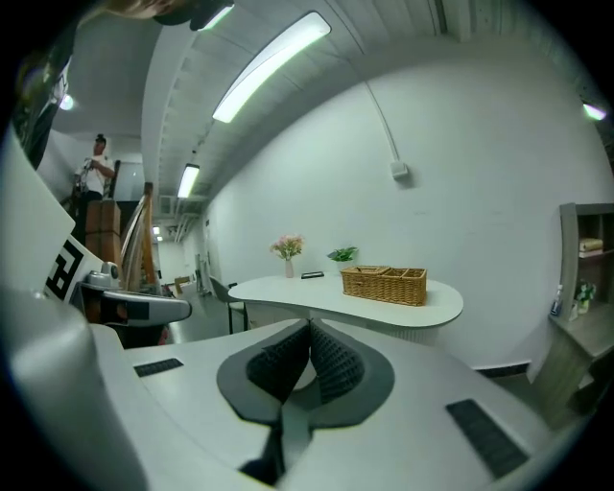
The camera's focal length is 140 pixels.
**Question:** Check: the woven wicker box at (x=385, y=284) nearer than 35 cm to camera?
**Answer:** No

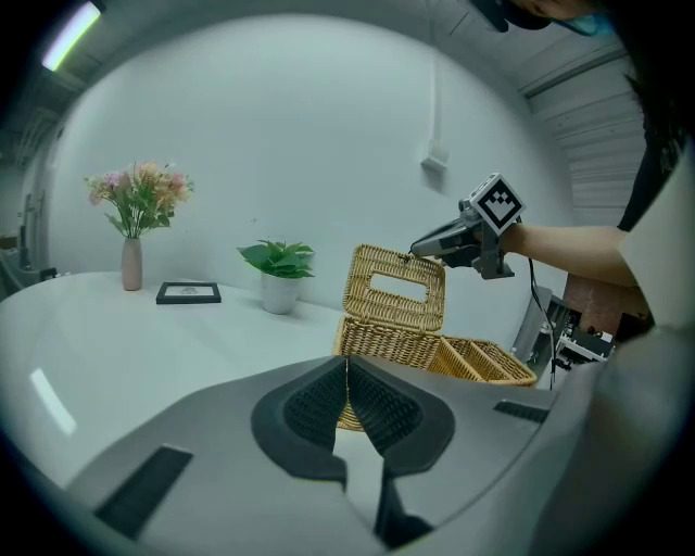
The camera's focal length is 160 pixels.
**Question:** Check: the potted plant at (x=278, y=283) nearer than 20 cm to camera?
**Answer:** No

